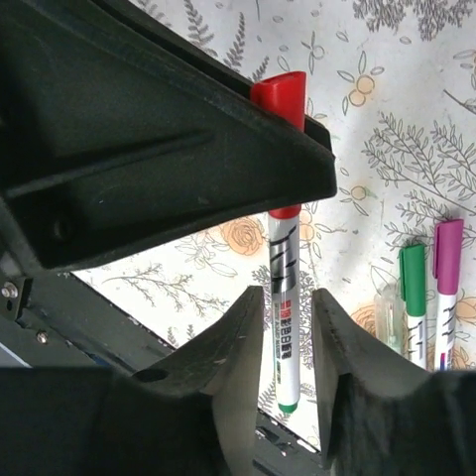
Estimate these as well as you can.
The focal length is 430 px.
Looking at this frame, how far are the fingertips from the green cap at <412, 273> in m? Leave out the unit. 0.112
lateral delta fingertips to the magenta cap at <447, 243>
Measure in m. 0.084 right
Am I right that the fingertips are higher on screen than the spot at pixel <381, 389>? yes
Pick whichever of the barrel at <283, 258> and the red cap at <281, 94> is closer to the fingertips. barrel
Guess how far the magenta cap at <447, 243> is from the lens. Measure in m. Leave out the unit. 0.226
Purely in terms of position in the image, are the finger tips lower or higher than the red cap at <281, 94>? lower
